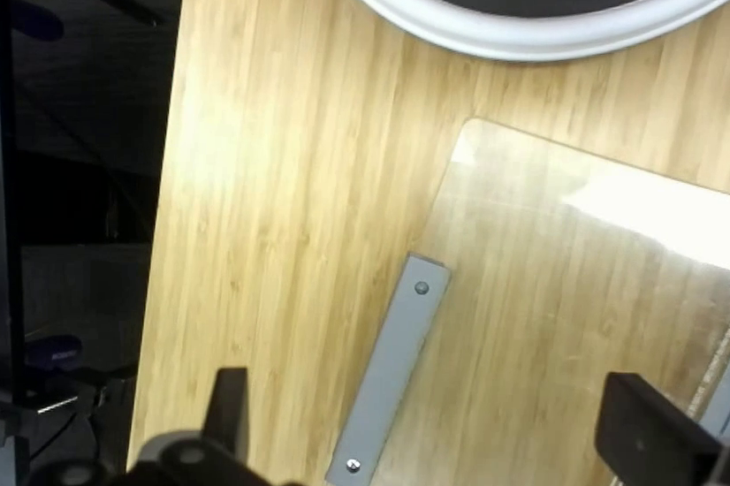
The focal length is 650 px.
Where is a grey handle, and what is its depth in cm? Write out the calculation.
Location: (387, 377)
Opposite edges: (366, 366), (408, 382)
Span in the image = sqrt((408 - 366)^2 + (382 - 366)^2) = 45 px
True span: about 2.2 cm
Depth = focal length * true span / span in the image = 650 * 2.2 / 45 = 31.8 cm
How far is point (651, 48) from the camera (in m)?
0.343
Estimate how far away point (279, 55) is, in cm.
38.9
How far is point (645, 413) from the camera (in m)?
0.139
